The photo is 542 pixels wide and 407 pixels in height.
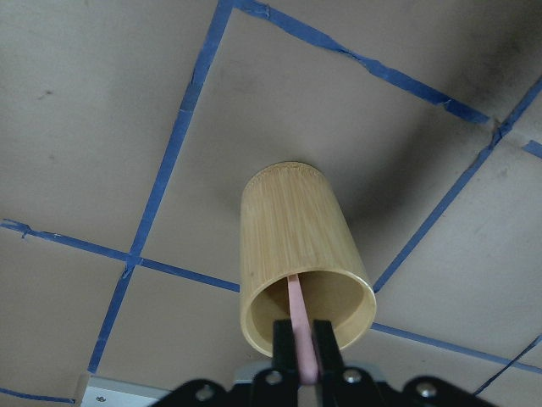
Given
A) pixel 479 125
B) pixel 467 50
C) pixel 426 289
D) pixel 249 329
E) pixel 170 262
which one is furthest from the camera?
pixel 426 289

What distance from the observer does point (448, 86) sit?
0.293 m

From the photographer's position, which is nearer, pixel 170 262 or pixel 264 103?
pixel 264 103

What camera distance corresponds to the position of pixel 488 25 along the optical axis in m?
0.271

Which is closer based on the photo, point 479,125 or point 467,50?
point 467,50

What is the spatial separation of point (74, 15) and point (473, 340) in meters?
0.508

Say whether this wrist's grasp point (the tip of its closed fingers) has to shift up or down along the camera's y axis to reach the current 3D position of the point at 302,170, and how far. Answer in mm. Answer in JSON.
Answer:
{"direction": "up", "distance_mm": 84}

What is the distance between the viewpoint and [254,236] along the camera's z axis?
0.259 m

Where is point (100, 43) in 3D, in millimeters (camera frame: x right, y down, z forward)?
(-117, -105, 260)

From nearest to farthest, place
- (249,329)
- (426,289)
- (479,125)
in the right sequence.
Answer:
(249,329) → (479,125) → (426,289)

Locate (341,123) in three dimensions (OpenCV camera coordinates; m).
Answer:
(0.051, -0.060, 0.303)

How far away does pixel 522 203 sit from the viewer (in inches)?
14.04

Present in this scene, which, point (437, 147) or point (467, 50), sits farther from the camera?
point (437, 147)

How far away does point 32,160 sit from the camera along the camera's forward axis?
302 millimetres

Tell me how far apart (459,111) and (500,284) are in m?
0.214

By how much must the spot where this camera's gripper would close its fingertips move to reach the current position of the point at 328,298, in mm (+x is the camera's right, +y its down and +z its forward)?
(27, 9, 121)

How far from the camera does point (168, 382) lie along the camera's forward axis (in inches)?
18.35

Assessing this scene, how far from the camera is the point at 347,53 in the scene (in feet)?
0.902

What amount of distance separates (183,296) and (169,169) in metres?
0.144

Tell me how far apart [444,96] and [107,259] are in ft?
1.042

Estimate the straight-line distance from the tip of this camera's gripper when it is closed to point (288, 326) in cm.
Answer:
1.6

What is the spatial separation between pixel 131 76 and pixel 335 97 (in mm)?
147

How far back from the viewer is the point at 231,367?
1.506ft

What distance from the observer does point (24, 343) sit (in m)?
0.413

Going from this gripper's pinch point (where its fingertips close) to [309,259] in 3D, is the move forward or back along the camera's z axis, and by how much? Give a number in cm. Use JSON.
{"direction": "forward", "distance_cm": 5.7}

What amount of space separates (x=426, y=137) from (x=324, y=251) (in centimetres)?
15.2

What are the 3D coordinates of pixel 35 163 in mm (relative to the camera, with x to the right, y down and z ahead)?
(-187, -29, 303)
